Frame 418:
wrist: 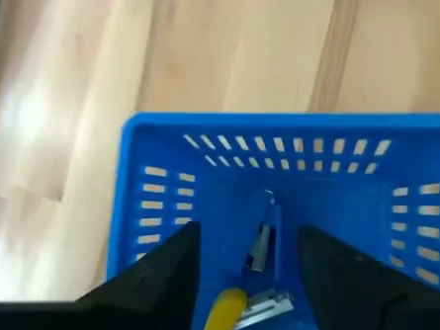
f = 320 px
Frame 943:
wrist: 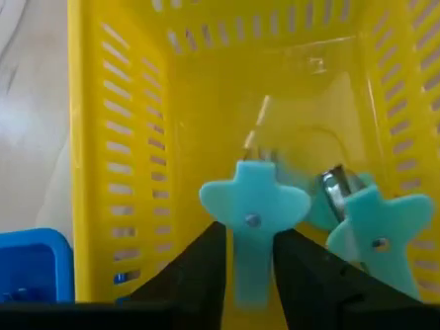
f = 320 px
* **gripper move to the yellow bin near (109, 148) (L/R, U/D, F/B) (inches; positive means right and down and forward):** -1.8, -1.2, +0.2
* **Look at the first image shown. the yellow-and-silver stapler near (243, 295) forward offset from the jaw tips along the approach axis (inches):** 1.0
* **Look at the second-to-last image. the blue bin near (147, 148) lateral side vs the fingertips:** left
